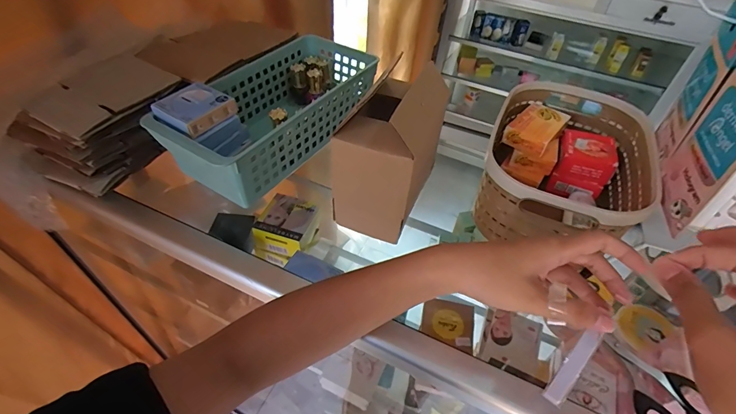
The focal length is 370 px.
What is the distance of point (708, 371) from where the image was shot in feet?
0.615

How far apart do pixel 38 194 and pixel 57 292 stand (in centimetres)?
29.5

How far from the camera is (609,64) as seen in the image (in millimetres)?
1467

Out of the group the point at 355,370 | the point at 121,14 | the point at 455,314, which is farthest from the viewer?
the point at 121,14

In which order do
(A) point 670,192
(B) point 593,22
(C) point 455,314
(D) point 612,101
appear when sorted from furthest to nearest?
(B) point 593,22
(C) point 455,314
(D) point 612,101
(A) point 670,192

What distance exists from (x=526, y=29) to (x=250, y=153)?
62.36 inches

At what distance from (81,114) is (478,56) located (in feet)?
5.340

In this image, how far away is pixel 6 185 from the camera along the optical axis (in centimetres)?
44.8

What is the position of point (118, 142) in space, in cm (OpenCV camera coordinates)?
(-30.2, -7.8, 44.5)

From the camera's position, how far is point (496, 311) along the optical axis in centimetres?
56.2

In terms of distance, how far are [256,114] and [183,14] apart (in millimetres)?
297

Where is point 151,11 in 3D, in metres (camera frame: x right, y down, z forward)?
(-0.391, -0.353, 0.666)

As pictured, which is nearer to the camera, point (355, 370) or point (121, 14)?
point (355, 370)

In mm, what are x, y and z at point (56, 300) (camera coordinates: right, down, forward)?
(-553, 166, 655)

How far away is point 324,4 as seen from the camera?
77.4 cm

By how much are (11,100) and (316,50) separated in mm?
482

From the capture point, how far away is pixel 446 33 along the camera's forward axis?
1629 millimetres

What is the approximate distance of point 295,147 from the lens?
461 millimetres

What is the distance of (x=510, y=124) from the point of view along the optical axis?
445mm

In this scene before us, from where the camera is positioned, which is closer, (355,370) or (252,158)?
(252,158)

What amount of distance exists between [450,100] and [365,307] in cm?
210.4

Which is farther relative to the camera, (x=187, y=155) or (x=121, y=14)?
(x=121, y=14)

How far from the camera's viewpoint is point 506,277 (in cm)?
27.0
